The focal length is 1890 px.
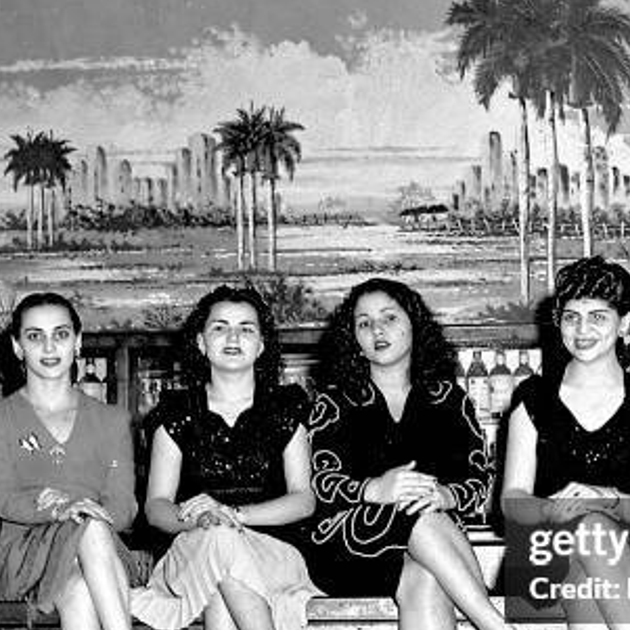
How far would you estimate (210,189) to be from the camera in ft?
21.6

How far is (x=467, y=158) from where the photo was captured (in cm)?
651

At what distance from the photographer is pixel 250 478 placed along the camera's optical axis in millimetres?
4609

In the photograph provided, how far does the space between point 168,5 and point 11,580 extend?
281 centimetres

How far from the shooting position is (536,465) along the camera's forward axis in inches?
176

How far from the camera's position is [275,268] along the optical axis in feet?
21.4

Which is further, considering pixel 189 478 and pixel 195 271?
pixel 195 271

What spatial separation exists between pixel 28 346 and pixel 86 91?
7.22 feet

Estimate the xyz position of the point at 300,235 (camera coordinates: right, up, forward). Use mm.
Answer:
(-50, 273, 6524)

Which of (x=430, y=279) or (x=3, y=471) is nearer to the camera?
(x=3, y=471)

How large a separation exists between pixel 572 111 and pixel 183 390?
2305 millimetres

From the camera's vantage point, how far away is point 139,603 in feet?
14.3

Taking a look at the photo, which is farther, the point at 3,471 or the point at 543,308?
the point at 543,308

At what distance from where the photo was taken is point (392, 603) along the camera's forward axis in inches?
169

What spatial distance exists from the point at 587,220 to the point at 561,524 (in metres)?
2.33

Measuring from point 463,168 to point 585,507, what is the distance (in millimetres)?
2419

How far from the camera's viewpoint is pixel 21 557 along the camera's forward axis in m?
4.46

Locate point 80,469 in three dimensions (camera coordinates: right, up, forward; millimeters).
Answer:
(-566, -375, 4598)

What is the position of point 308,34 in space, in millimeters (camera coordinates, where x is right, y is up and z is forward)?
(-21, 974, 6602)

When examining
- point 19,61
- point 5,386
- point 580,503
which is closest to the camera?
point 580,503

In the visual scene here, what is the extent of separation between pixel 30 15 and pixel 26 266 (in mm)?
892

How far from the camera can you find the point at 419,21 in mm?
6580

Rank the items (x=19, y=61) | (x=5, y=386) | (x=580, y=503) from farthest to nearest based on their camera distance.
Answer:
1. (x=19, y=61)
2. (x=5, y=386)
3. (x=580, y=503)
